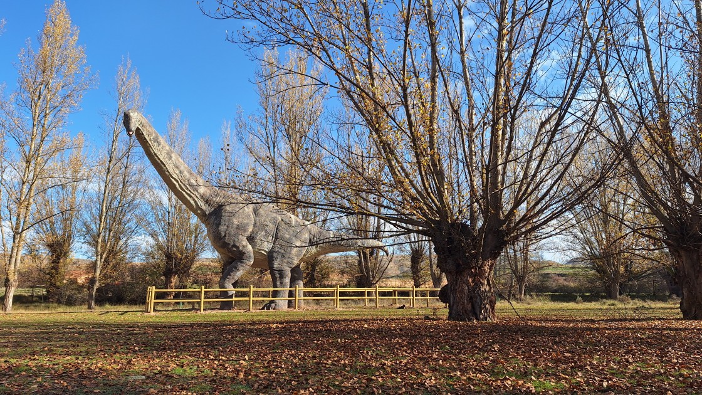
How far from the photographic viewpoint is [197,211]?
16.5m

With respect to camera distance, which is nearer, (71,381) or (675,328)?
(71,381)

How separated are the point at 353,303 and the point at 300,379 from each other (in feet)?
57.6

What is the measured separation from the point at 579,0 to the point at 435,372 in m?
6.23

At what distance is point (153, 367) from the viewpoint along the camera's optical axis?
557 centimetres

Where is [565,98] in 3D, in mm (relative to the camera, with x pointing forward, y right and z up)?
(7703, 3648, 1678)

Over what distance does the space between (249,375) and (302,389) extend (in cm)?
92

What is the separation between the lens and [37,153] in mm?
17703

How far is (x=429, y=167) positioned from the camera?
8.65 meters

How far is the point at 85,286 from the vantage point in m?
26.5

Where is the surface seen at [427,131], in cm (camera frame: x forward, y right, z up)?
(811, 137, 117)

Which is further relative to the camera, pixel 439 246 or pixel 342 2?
pixel 439 246

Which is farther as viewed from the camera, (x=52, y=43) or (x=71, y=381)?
(x=52, y=43)

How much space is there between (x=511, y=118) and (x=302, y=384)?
5224 millimetres

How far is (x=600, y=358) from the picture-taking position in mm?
5793

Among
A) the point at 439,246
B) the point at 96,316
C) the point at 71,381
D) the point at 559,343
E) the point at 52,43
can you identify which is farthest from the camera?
the point at 52,43

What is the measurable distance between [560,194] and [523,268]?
17.4m

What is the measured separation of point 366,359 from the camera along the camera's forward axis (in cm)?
589

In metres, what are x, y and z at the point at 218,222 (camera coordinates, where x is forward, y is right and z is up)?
(16.20, -4.74, -0.91)

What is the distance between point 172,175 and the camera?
15578 millimetres

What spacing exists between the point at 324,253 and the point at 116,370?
14.3 metres

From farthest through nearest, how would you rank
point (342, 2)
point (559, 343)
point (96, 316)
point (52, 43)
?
point (52, 43), point (96, 316), point (342, 2), point (559, 343)

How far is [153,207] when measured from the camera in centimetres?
2702
